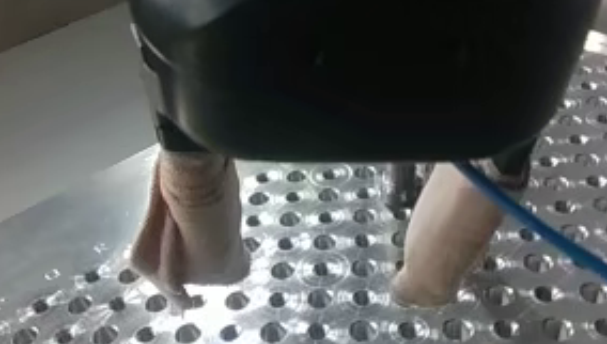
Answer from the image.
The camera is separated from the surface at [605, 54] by 32 cm.
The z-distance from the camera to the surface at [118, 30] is 237 cm.
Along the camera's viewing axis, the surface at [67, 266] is 24 cm out.
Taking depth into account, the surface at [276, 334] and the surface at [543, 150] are 14 cm apart.
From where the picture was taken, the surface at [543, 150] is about 26 cm away.
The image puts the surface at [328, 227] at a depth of 24 cm.
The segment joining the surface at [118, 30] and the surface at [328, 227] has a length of 229 cm.
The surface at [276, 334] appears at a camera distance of 20 cm.
